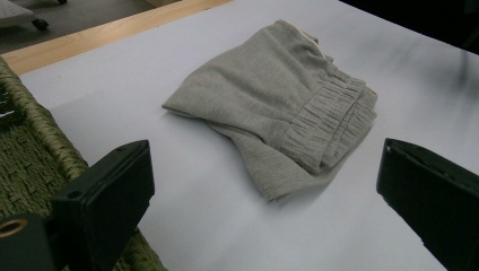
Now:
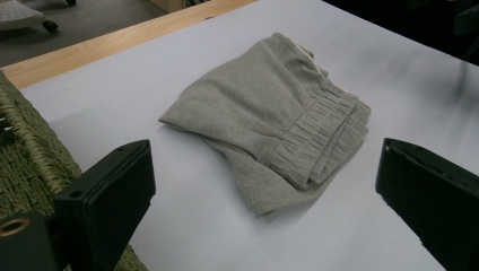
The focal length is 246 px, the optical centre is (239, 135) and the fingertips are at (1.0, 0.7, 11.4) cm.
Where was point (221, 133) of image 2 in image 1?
[229, 117]
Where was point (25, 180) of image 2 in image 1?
[22, 168]
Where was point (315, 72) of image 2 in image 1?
[321, 58]
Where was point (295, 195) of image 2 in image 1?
[308, 178]
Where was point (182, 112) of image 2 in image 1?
[186, 97]
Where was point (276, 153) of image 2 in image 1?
[286, 136]
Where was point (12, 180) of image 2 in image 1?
[8, 168]
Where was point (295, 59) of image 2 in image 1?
[299, 45]
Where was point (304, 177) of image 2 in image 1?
[317, 160]
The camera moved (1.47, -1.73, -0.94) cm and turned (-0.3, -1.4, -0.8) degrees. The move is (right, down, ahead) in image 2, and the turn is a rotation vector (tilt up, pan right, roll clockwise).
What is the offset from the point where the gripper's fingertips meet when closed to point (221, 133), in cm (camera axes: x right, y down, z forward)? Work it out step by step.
In image 1: (229, 117)
Lens distortion: small
With the camera's turn undone = (229, 117) rotated by (0.3, 1.4, 0.8) degrees = (235, 116)
Disparity in y = 116 - 133 = -17 px
Pixels from centre = 116 - 135 = -19 px
Depth = (focal length * move down - pixels from centre * move ahead) / disparity = (246 * (-1.73) - (-19) * (-0.94)) / (-17) = (-425.58 - 17.86) / (-17) = -443.44 / (-17) = 26.1 cm
Right of the camera = (x - centre x) * depth / focal length = (221 - 239) * 26.1 / 246 = -1.9 cm
Down from the camera = (y - centre y) * depth / focal length = (133 - 135) * 26.1 / 246 = -0.2 cm
Offset = (right, down, depth) - fingertips = (-1.9, -0.2, 26.1) - (1.0, 0.7, 11.4) = (-2.9, -0.9, 14.7) cm
Between the fingers? no
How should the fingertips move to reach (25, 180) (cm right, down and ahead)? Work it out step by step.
In image 1: (22, 168)
Lens distortion: small
With the camera's turn undone = (22, 168) rotated by (0.3, 1.4, 0.8) degrees = (32, 163)
Disparity in y = 163 - 180 = -17 px
Pixels from centre = 163 - 135 = 28 px
Depth = (focal length * move down - pixels from centre * move ahead) / disparity = (246 * (-1.73) - 28 * (-0.94)) / (-17) = (-425.58 - (-26.32)) / (-17) = -399.26 / (-17) = 23.5 cm
Right of the camera ~ -20.7 cm
Down from the camera ~ 4.3 cm
Offset = (right, down, depth) - fingertips = (-20.7, 4.3, 23.5) - (1.0, 0.7, 11.4) = (-21.7, 3.6, 12.1) cm
Between the fingers? no
